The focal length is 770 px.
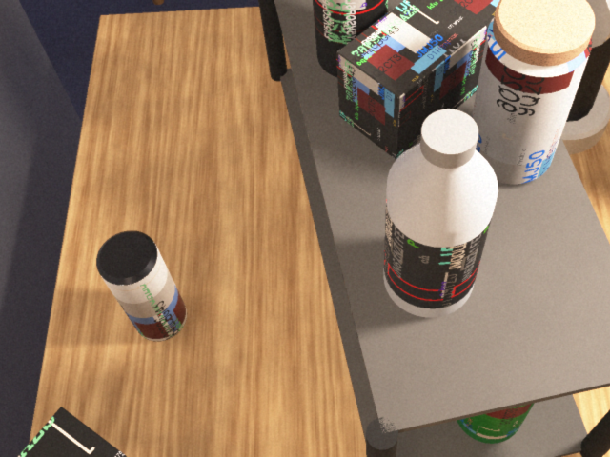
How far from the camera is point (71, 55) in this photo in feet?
6.050

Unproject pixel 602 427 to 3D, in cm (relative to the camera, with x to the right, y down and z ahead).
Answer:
(24.0, 16.1, 61.7)

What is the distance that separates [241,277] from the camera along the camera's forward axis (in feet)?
2.621

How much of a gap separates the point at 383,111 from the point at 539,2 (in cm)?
13.8

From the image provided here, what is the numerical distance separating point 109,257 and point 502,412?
13.82 inches

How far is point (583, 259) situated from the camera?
55.3 cm

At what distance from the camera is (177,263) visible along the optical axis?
0.813 m

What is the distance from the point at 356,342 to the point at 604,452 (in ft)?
0.786

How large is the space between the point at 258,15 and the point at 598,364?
0.649 metres

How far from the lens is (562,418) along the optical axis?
69.4cm

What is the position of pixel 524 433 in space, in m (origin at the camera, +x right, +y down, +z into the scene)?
(0.197, 0.185, 0.689)

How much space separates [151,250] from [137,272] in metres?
0.023

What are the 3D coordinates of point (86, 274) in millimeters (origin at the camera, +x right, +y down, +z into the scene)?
(-228, 48, 814)

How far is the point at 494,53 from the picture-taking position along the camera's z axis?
49.1 centimetres

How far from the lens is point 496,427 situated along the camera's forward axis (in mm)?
643

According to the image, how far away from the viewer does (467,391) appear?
51.1 centimetres

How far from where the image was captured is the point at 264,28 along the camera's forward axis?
858 millimetres
